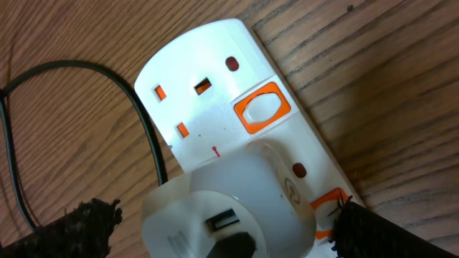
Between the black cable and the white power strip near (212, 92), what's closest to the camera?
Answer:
The white power strip, by the look of it.
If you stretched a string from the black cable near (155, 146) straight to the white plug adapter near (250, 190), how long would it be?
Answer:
Roughly 98 mm.
